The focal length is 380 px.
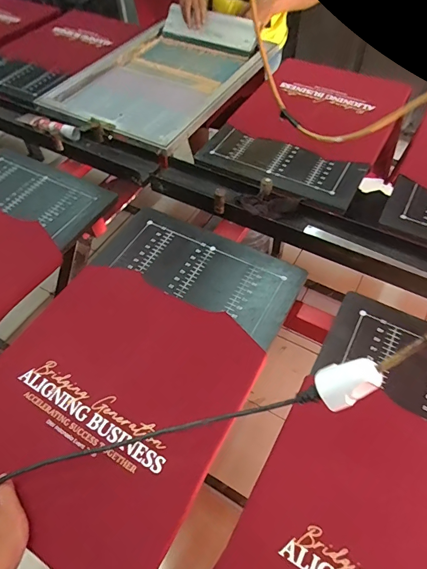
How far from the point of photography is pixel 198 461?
0.541 metres

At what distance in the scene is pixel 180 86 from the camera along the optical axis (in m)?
1.187

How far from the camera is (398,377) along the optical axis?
2.021 feet

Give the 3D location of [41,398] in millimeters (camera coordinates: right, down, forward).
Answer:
(-280, 186, 614)

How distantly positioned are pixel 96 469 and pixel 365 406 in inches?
16.53

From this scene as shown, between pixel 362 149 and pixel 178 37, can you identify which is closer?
pixel 362 149

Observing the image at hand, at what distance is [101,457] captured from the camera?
0.563 metres

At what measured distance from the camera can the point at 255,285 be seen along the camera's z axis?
733 mm

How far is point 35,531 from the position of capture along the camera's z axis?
504 mm

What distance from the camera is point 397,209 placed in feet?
2.784

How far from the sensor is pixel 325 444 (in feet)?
1.834

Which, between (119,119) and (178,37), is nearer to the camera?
(119,119)

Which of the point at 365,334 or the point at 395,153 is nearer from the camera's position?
the point at 365,334

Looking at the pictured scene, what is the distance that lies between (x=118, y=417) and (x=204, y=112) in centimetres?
86.2

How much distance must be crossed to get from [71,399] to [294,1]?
1.564 metres

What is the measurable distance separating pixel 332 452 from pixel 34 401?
47.5 cm

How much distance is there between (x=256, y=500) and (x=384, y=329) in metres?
0.357

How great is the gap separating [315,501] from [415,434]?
18.5 cm

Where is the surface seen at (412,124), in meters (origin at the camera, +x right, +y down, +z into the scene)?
(0.672, -0.542, 1.272)

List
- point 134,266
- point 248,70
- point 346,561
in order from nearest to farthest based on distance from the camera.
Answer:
point 346,561 < point 134,266 < point 248,70

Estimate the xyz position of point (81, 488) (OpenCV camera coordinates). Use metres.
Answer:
(-0.189, 0.293, 0.541)

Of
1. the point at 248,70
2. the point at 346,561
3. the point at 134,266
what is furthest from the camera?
the point at 248,70

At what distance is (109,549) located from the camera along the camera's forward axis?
494mm
